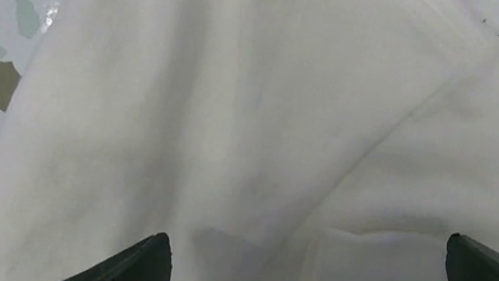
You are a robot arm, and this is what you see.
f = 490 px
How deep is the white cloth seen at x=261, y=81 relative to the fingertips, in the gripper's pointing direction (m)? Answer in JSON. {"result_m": 0.044}
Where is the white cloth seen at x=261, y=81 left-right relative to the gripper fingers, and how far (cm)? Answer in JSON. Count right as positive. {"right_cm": -1.5}
